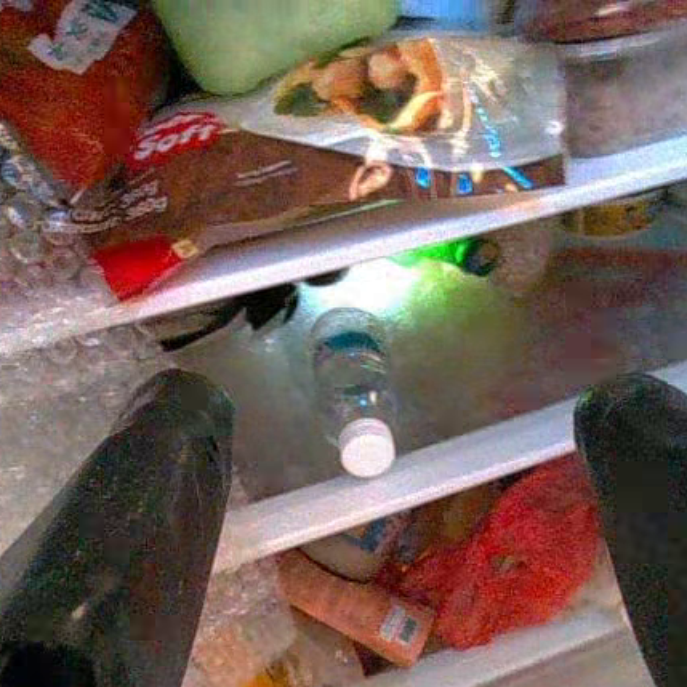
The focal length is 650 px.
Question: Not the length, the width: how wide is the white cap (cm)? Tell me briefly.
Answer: Something like 3.1 centimeters.

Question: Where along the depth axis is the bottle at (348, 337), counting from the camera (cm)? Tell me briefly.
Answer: Maybe 43.8 centimeters.

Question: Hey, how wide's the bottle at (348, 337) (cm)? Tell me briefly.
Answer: 4.8 centimeters or so.

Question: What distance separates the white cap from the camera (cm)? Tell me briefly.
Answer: About 36.5 centimeters from the camera.

